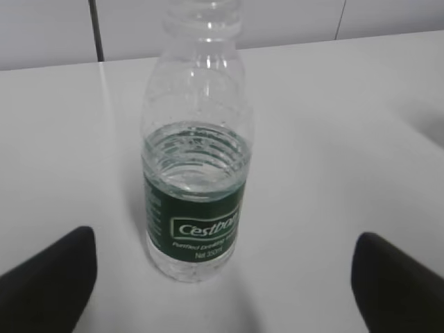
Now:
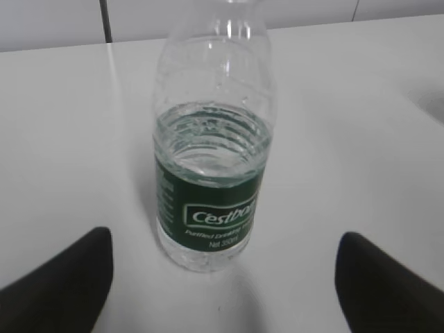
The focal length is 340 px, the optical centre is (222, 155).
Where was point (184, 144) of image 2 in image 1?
[171, 162]
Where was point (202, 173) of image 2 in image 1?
[188, 188]
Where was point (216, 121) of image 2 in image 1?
[201, 140]
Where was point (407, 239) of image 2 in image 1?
hidden
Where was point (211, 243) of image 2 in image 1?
[197, 254]
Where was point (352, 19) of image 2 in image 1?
[335, 38]
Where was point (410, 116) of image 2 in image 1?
[388, 130]
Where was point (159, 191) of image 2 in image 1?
[148, 205]
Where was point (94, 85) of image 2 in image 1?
[86, 103]
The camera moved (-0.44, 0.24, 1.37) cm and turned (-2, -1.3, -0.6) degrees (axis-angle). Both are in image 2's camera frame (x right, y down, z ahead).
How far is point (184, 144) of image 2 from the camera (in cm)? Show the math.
Match in image 1: (171, 162)
Lens distortion: small
Corrected for the turn = (171, 162) rotated by (2, 1.3, 0.6) degrees = (179, 150)
Disparity in y = 150 - 144 = 6 px, too small to triangulate
Estimated depth ≈ 15.5 cm
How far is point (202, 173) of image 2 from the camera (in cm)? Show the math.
Match in image 1: (188, 188)
Lens distortion: small
Corrected for the turn = (188, 188) rotated by (2, 1.3, 0.6) degrees = (196, 176)
Disparity in x = 196 - 202 = -6 px, too small to triangulate
Estimated depth ≈ 14.9 cm
